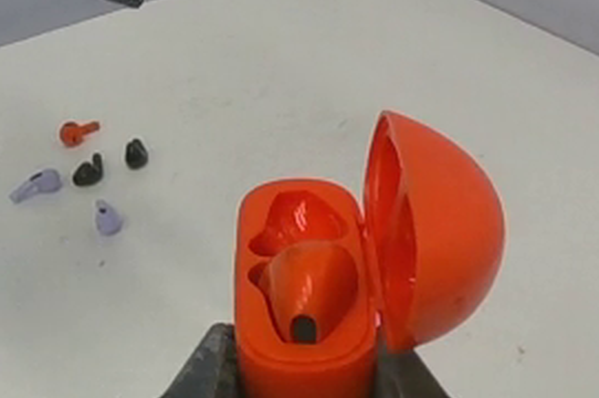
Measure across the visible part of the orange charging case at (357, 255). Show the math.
Actual size ≈ 4.6 cm
Edge pixels: (241, 380), (457, 149)
Size in the image = √((457 − 241)² + (380 − 149)²) = 316 px
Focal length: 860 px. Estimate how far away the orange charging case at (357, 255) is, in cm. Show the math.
Depth = focal length × actual size / size in the image = 860 × 4.6 / 316 = 12.5 cm
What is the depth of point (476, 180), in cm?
12.5
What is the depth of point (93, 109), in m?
0.619
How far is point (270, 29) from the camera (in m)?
0.717
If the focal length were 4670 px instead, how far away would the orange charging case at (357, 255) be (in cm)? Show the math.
Depth = focal length × actual size / size in the image = 4670 × 4.6 / 316 = 68.0 cm
